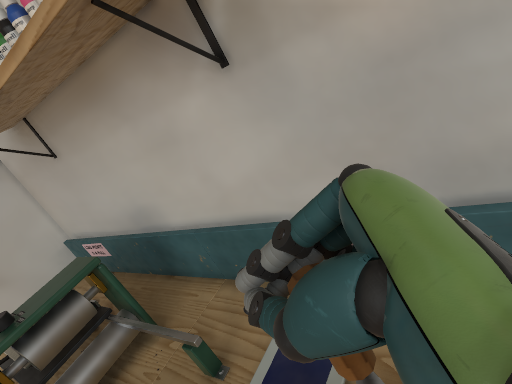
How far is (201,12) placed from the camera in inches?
19.35

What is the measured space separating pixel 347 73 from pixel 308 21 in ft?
0.28

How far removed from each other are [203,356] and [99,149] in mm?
589

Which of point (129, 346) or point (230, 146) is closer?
point (230, 146)

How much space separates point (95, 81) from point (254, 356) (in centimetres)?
65.3

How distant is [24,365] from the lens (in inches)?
24.92

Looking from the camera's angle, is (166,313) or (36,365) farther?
(166,313)

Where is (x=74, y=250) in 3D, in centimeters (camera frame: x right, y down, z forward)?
(-74.6, 24.0, 135.3)

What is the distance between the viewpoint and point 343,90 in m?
0.46

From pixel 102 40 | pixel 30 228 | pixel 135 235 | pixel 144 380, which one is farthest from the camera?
pixel 30 228

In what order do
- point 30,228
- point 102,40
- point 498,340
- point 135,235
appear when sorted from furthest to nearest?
point 30,228 → point 135,235 → point 102,40 → point 498,340

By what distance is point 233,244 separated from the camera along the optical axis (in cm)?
75.0

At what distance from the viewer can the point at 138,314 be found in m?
0.77

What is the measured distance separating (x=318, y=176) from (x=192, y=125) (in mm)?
267

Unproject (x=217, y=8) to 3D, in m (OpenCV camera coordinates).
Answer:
(-0.056, -0.268, 0.480)

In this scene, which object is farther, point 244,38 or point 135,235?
point 135,235

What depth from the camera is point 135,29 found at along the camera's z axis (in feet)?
1.89

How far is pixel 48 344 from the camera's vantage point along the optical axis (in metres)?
0.64

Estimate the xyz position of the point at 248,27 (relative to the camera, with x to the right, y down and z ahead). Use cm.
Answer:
(-1.1, -23.7, 47.5)

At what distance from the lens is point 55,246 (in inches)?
54.31

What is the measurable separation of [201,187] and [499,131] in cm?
55.5

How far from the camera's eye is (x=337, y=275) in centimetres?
9.8

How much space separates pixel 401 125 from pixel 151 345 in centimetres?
72.3
